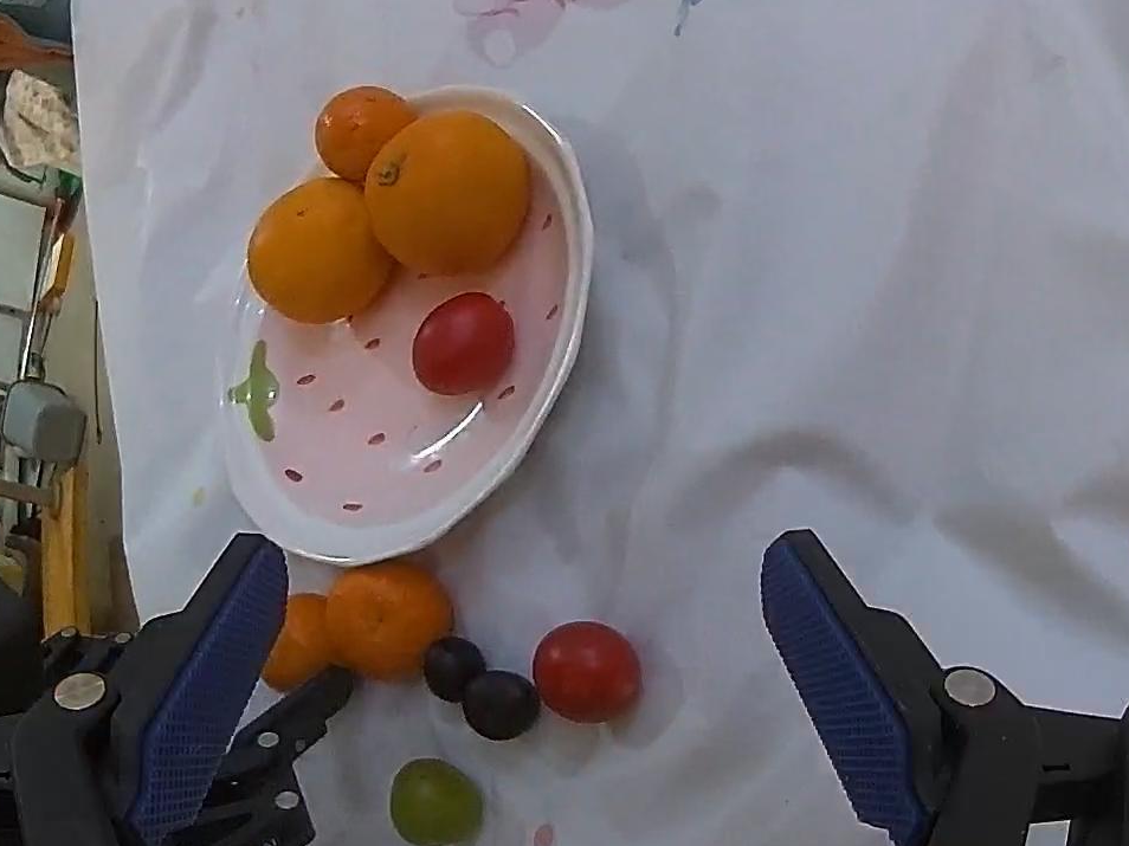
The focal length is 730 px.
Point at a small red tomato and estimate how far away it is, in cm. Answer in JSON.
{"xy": [464, 344], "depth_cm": 24.8}
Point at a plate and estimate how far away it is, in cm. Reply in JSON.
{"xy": [346, 462], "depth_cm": 29.1}
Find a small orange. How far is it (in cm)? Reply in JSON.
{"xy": [318, 264], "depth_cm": 28.0}
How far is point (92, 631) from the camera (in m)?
1.333
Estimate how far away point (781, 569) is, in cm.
10.6
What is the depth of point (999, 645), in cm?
13.9
